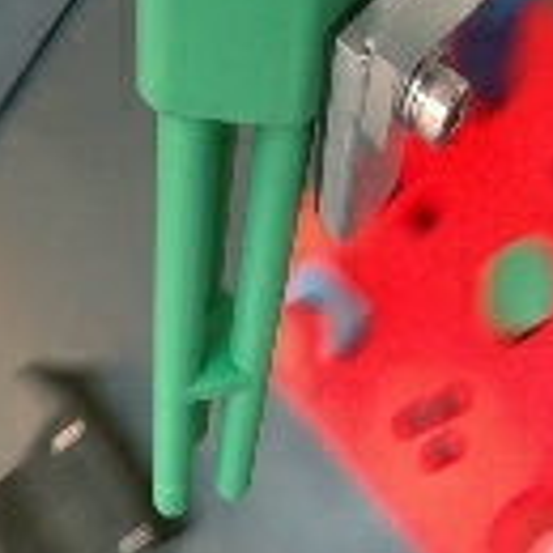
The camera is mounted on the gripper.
Seen from the camera, pixel (308, 270) lies at a depth of 35.8 cm.
Pixel (308, 270) and pixel (495, 304) sit about 9.5 cm from each other.
Looking through the camera, pixel (14, 350) is about 50.4 cm away.
The real-world distance between pixel (410, 504) and pixel (14, 350) is approximately 30.8 cm.
Pixel (512, 248) appears at a camera distance of 33.7 cm.
